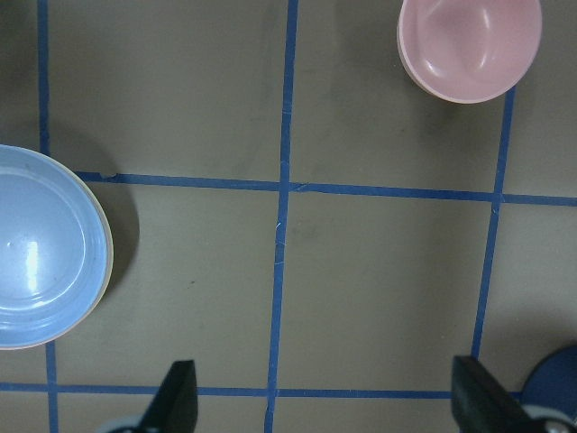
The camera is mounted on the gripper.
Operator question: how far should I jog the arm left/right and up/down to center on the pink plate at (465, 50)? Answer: 6.6 inches to the right and 7.8 inches up
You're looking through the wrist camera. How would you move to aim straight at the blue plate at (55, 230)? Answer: 10.1 inches to the left and 0.5 inches up
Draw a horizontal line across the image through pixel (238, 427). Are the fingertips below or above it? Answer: Above
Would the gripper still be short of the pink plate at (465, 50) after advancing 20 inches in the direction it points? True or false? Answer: False
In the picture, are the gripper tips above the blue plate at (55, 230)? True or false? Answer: False
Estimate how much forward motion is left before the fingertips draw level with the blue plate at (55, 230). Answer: 10.8 inches
